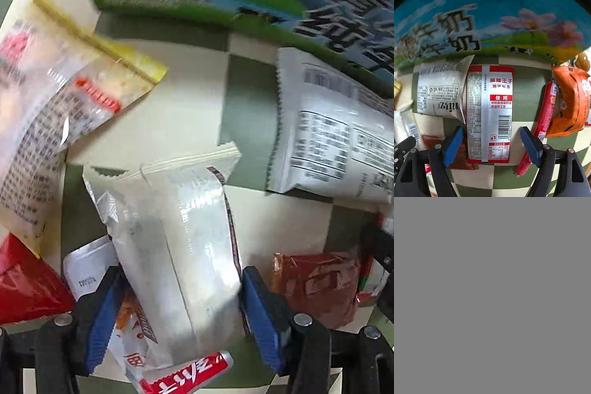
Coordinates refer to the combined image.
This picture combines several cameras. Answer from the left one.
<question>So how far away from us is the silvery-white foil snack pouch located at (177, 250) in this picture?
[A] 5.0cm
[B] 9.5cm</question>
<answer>B</answer>
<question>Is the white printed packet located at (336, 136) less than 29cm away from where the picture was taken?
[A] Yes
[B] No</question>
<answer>A</answer>
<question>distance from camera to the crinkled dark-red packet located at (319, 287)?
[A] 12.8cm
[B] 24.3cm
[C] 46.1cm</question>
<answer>A</answer>
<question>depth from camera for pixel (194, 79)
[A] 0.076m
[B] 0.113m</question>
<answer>B</answer>
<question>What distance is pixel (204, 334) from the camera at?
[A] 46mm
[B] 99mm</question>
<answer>B</answer>
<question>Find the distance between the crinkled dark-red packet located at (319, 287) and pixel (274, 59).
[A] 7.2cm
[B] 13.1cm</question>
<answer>B</answer>
